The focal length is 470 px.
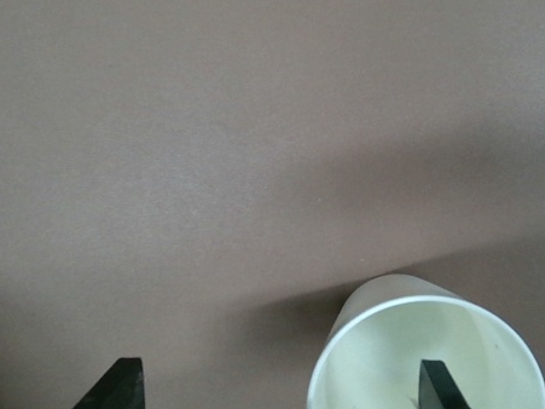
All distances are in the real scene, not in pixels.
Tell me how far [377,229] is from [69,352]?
0.17m

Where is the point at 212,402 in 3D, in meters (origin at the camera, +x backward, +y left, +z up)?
(-0.244, 0.031, -0.102)

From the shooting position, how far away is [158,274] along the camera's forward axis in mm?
244

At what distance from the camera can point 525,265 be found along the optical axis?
218mm

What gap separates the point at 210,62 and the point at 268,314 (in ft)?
0.42

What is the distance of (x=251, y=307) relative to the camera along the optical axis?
9.37 inches

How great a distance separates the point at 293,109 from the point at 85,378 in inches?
6.95

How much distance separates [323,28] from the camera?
0.738ft

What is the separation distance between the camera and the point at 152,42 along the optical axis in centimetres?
23.7

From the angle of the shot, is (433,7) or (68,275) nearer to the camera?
(433,7)

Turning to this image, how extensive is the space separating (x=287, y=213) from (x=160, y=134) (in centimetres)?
7.5

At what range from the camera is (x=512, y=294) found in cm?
22.0

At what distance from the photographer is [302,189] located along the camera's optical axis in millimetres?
231

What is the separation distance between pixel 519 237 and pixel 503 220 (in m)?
0.01

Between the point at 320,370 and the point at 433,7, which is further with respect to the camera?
the point at 433,7

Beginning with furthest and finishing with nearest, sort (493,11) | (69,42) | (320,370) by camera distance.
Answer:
(69,42) > (493,11) > (320,370)

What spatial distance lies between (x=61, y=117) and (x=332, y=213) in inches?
5.73

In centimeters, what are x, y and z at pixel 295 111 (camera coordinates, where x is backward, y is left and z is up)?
(-22.9, -1.2, 4.5)

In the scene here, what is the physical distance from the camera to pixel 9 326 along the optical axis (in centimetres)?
25.7

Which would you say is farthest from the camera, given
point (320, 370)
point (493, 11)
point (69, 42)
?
point (69, 42)

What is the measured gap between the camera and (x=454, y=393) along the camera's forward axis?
12.2 cm

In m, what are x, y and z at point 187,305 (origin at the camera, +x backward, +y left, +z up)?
(-0.243, 0.043, -0.052)
